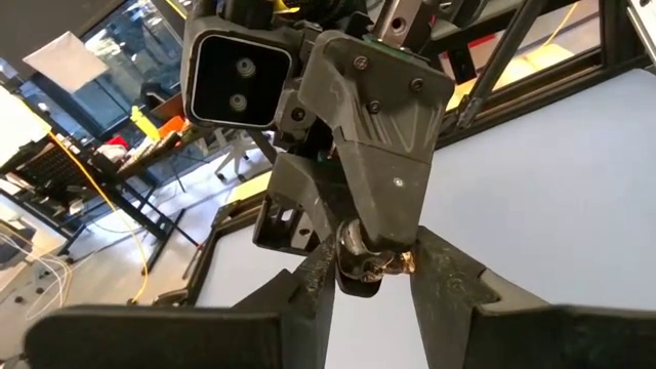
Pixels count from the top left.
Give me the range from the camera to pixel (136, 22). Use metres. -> 3.14 m.
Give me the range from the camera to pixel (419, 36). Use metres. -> 0.14 m.
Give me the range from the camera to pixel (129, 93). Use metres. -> 3.42 m.
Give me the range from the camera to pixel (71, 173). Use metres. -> 2.06 m.
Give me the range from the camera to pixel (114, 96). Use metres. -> 3.40 m.
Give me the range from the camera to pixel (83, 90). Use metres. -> 3.31 m.
